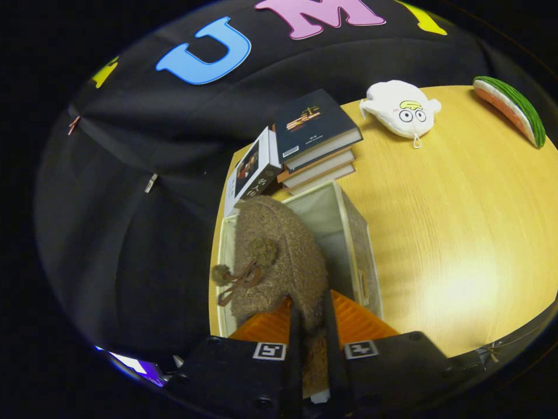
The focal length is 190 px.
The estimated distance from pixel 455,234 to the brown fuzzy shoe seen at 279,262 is 29.3cm.
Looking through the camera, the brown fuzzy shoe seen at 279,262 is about 13.5cm away.
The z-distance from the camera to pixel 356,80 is 50.5cm.
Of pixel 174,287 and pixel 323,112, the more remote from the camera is pixel 174,287.
